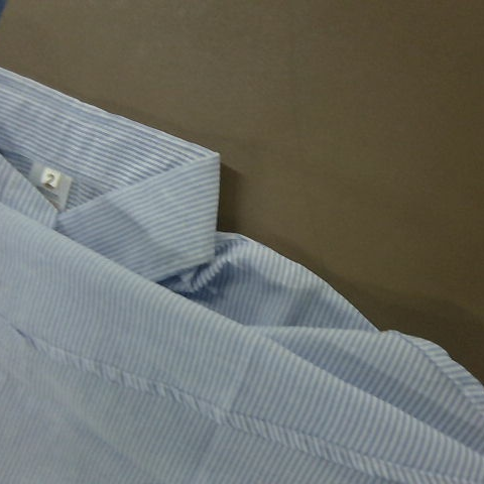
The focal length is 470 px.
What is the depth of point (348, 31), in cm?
19.9
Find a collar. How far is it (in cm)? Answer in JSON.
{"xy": [140, 207], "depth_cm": 21.0}
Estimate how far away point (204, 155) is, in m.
0.205
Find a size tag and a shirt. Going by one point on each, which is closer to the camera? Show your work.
Size tag: pixel (51, 182), depth ≈ 23.2 cm
Shirt: pixel (127, 342), depth ≈ 20.1 cm
Compare the depths: 20.1 < 23.2
Answer: shirt
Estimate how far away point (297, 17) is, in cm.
20.5
